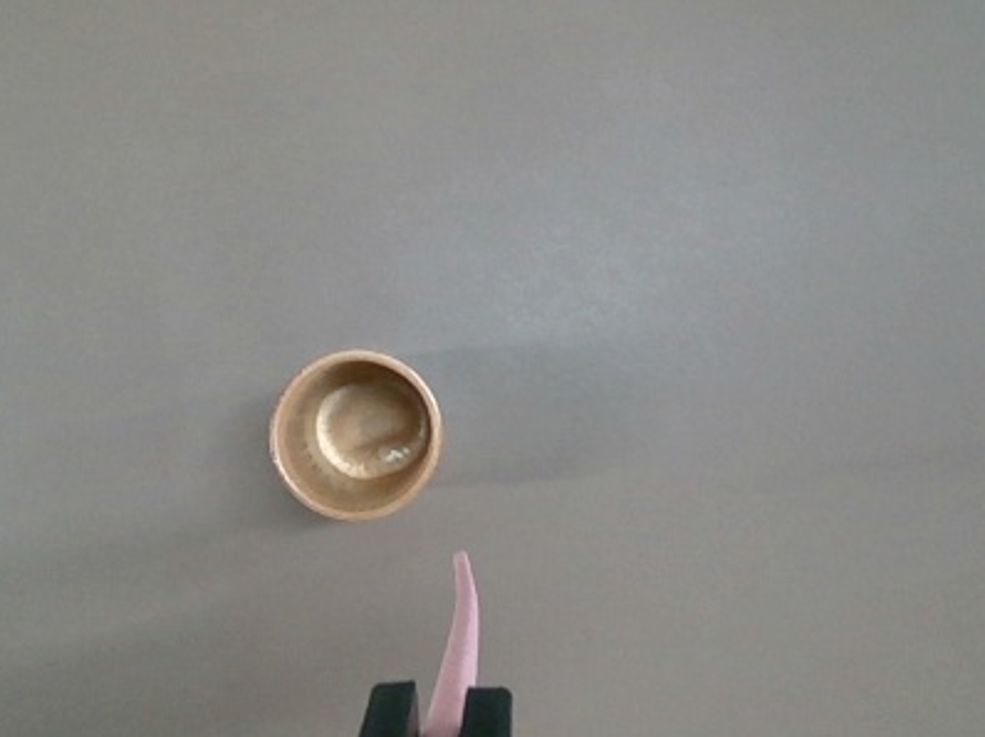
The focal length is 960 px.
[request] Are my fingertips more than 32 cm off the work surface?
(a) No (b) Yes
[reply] (b)
